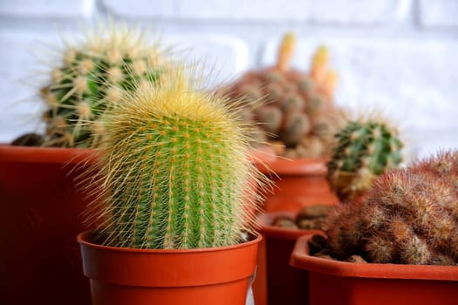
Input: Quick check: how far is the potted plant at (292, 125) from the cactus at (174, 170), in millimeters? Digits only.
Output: 221
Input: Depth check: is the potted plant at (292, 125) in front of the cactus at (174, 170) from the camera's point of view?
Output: Nope
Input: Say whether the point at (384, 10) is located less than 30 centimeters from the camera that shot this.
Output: Nope
